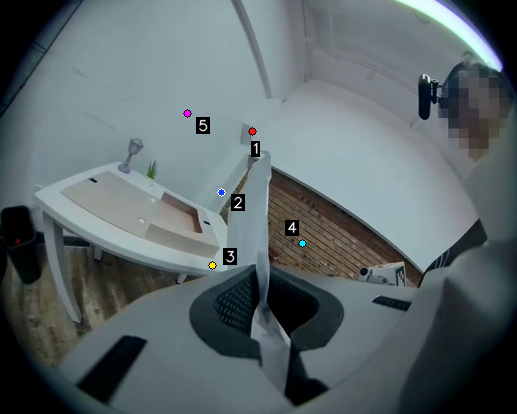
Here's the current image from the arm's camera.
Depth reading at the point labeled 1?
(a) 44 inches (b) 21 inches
(a)
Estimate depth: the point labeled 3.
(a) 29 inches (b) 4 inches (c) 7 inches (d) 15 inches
(d)
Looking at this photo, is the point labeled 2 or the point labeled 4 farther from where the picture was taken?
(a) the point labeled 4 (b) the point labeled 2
(b)
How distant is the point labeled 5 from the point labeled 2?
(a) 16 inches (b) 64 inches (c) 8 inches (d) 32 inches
(d)
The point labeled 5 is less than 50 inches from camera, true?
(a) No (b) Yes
(b)
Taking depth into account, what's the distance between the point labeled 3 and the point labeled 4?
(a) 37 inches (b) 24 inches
(a)
